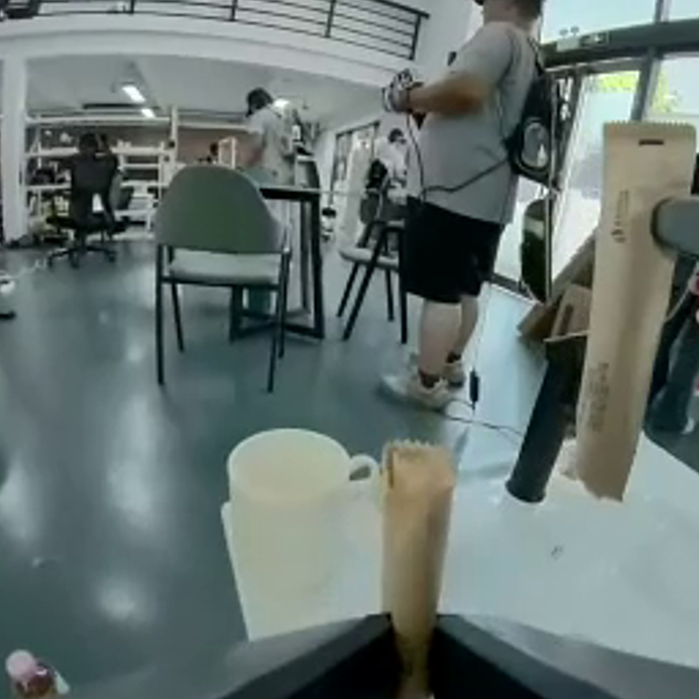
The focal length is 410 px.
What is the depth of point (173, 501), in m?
0.98
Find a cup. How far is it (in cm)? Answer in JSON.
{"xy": [293, 481], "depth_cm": 26.7}
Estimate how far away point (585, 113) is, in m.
3.26
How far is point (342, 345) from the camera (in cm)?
210.6
